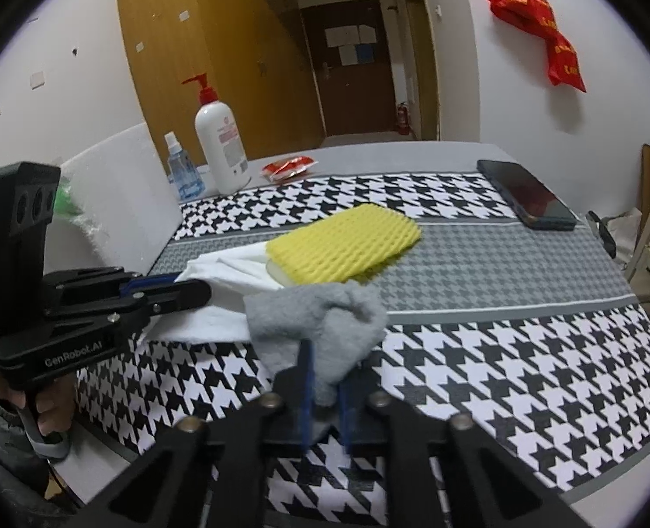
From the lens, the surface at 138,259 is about twenty-five centimetres away.
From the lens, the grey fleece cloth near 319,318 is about twelve centimetres away.
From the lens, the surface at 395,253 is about twenty centimetres away.
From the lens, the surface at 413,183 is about thirty-one centimetres away.
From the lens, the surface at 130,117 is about one hundred eleven centimetres away.
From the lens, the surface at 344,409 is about eight centimetres away.
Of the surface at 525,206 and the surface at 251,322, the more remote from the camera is the surface at 525,206.
